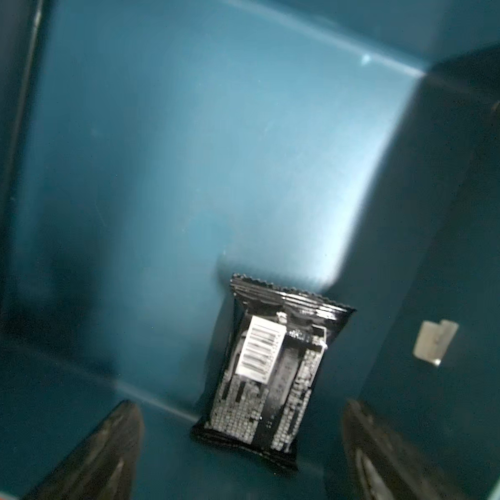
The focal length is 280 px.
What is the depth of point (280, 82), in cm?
12.2
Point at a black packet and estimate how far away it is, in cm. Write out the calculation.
Location: (292, 321)
Opposite edges: (239, 448), (294, 288)
Span in pixels = sqrt((294 - 239)^2 + (448 - 288)^2) = 169 px
Actual span: about 7.7 cm
Distance = focal length * actual span / span in pixels = 280 * 7.7 / 169 = 12.8 cm
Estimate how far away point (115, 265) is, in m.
0.142
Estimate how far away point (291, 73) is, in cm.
12.1
